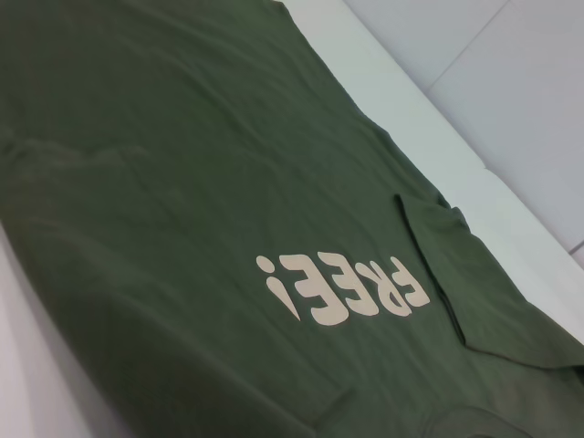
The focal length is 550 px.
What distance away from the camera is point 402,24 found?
3.536ft

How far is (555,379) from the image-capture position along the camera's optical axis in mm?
483

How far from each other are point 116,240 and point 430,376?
221 millimetres

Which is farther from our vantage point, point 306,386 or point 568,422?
point 568,422

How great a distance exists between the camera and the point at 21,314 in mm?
223

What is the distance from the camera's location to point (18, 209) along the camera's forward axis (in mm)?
250

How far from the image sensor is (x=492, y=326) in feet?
1.56

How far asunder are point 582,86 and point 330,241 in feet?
2.15

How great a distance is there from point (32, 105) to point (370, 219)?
0.28 metres

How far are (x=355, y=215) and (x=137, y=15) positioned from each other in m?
0.25

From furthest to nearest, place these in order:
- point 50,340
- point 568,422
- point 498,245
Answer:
point 498,245, point 568,422, point 50,340

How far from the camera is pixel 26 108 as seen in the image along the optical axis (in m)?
0.31

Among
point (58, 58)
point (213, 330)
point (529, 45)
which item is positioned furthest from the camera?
point (529, 45)

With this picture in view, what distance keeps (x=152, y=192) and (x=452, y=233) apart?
1.101 feet

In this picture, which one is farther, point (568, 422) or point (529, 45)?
point (529, 45)

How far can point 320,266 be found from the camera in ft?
1.24

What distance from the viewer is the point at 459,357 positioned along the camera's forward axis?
410 mm

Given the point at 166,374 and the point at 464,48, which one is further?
the point at 464,48

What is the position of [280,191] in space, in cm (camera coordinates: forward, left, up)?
(41.9, 0.4, 2.4)

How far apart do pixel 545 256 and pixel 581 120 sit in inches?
9.93

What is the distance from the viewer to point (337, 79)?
71.9cm

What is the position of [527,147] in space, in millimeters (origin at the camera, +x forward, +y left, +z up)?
(912, -392, 123)

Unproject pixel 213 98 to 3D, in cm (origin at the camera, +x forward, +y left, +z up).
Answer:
(45.8, 6.0, 10.3)
